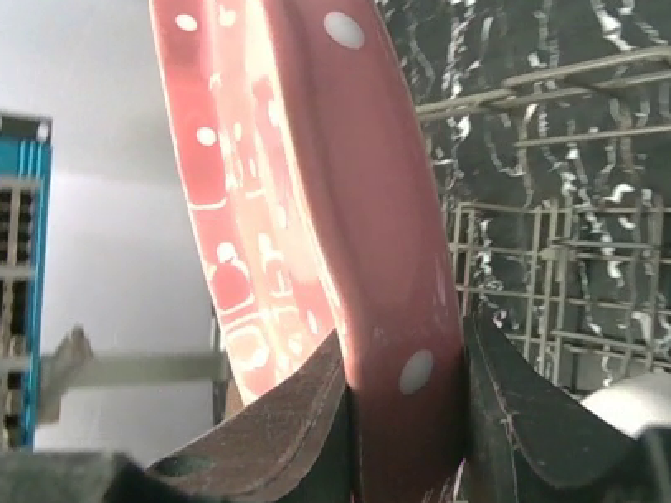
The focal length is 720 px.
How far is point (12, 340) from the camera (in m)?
0.52
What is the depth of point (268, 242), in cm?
22.7
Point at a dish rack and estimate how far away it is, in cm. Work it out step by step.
Position in the image: (597, 159)
Opposite edges: (585, 61), (656, 369)
Apparent size = sqrt((656 - 585)^2 + (369 - 61)^2) = 316 px
Real size: about 20.0 cm
Distance from the camera = focal length * real size / apparent size = 720 * 20.0 / 316 = 45.6 cm
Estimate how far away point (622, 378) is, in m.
0.42
